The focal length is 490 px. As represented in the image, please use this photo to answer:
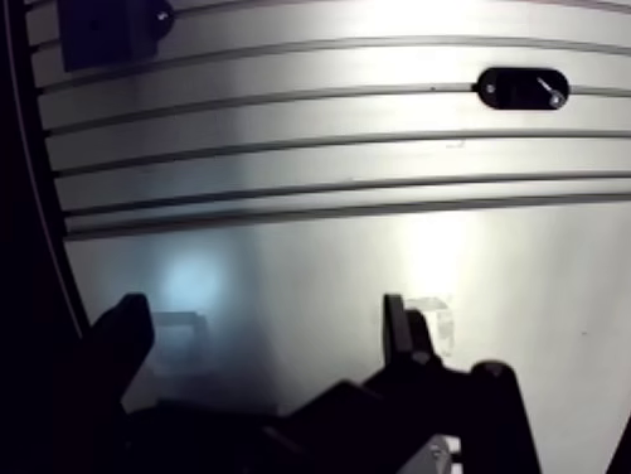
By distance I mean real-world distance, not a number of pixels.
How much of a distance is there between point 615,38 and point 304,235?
0.418 m

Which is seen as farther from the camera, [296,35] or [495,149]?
[495,149]

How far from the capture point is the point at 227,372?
600 millimetres

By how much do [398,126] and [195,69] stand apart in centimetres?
21.7

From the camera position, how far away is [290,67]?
46.2cm

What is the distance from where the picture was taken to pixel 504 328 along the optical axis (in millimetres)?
565

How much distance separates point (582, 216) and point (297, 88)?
35.2cm

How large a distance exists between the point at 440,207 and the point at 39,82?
1.559ft

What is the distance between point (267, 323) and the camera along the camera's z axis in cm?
56.9

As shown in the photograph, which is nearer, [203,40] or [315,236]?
[203,40]

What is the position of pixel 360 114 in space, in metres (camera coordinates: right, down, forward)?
(0.045, -0.125, 0.479)

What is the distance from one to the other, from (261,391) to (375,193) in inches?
11.83

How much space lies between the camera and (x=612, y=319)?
55.8 cm

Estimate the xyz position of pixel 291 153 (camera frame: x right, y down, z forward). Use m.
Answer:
(-0.025, -0.087, 0.498)

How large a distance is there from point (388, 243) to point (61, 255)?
399mm

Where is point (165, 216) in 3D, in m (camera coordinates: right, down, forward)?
(-0.169, -0.024, 0.527)

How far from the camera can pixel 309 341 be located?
577mm

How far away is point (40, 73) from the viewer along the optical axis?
0.460m

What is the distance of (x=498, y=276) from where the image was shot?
0.537 m

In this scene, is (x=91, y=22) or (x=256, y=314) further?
(x=256, y=314)

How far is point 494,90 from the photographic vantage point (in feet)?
1.484

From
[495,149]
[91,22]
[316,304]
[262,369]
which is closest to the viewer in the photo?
[91,22]

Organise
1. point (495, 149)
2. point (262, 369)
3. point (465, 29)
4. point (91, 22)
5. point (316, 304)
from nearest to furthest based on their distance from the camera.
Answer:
point (91, 22), point (465, 29), point (495, 149), point (316, 304), point (262, 369)
